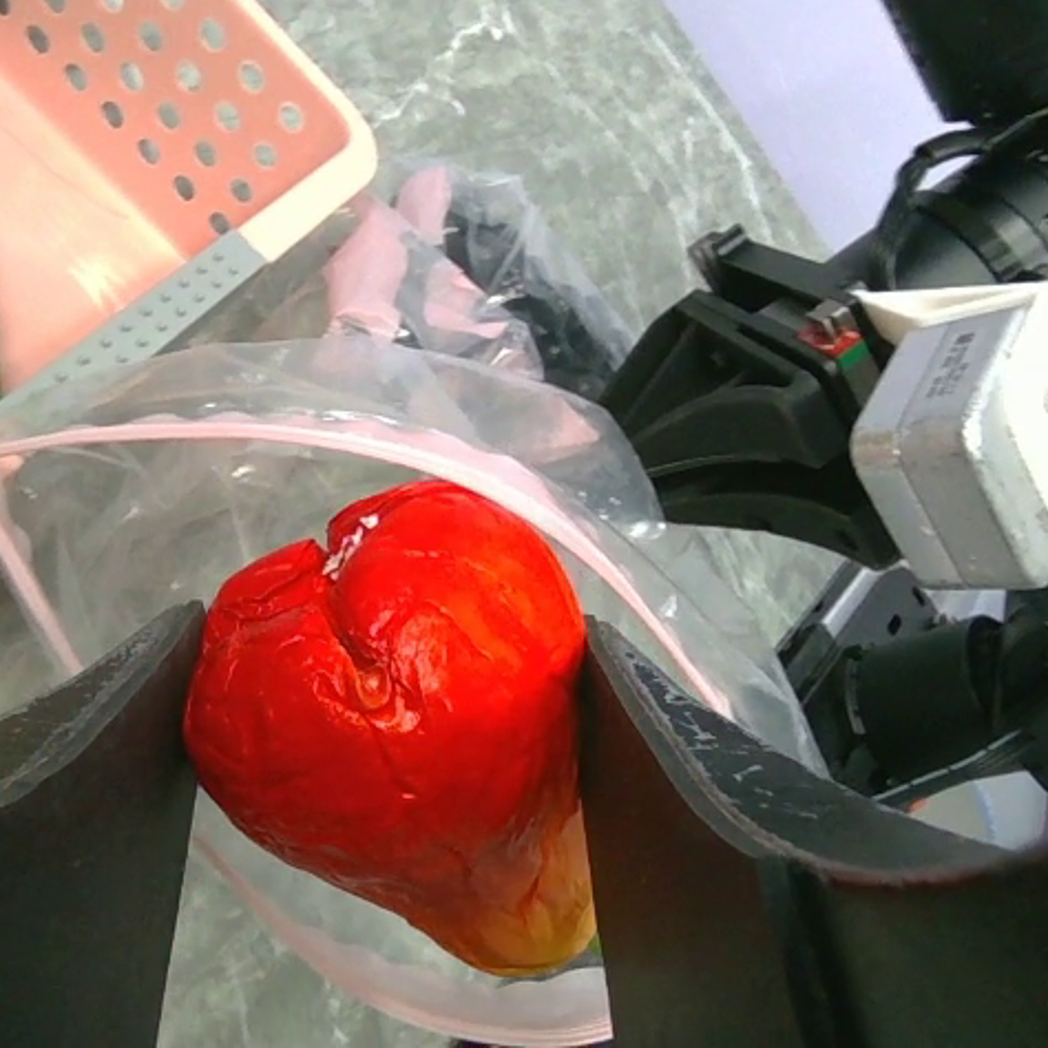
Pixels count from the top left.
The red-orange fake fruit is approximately 50 millimeters in width.
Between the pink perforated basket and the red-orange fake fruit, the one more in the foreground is the red-orange fake fruit.
